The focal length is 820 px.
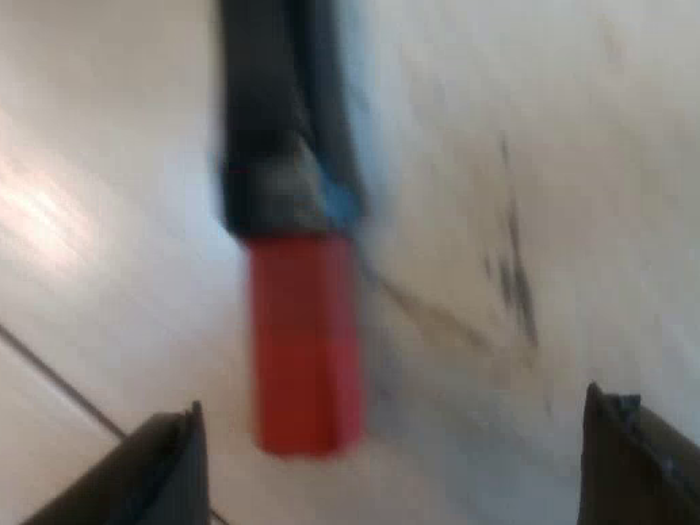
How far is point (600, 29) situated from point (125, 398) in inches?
5.71

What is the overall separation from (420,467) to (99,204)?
3.99 inches

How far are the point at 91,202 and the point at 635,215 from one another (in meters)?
0.131

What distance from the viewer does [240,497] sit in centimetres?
20.9

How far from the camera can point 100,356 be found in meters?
0.205

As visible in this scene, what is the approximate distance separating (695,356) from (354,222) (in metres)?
0.093

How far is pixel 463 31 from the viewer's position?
0.196 metres

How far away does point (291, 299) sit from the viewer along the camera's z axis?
178 mm

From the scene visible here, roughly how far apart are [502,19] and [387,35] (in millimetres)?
27

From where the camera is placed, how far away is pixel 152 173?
0.200 metres

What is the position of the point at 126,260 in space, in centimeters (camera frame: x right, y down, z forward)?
(-5.3, 0.0, 20.2)

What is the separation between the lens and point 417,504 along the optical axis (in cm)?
20.9

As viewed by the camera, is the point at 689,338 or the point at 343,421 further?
the point at 689,338

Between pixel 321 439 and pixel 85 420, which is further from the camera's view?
pixel 85 420

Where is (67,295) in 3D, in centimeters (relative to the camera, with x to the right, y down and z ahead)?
(-6.8, 0.8, 20.3)

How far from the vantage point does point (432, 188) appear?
0.659 feet

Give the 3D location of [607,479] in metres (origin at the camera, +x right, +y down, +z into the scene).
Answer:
(0.035, 0.030, 0.112)

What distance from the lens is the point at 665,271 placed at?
0.203 metres

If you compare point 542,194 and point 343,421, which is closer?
point 343,421

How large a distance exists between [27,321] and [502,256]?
0.381 feet

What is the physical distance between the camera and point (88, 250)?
0.663 ft
